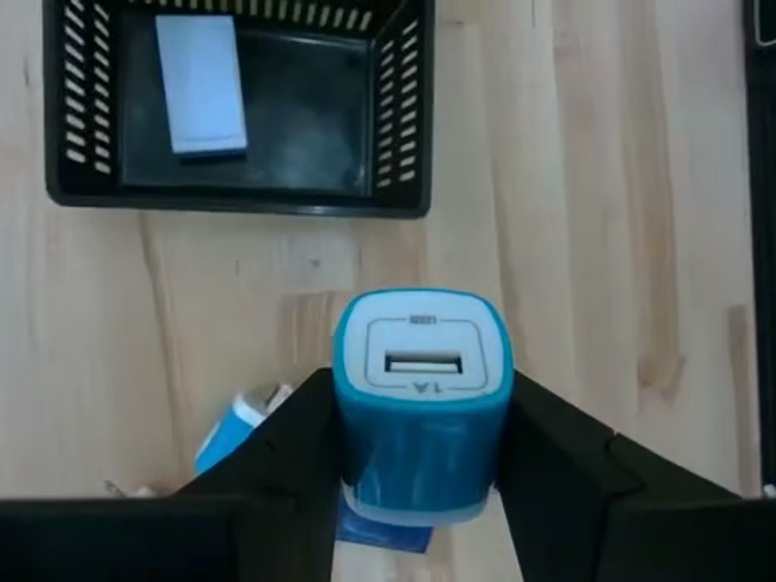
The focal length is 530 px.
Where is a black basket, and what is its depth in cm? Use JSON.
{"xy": [235, 99], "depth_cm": 24.7}
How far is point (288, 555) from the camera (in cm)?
5.7
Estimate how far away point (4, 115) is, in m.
0.24
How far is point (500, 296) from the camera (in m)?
0.31
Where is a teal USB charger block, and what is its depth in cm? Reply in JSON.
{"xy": [422, 401], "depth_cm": 7.8}
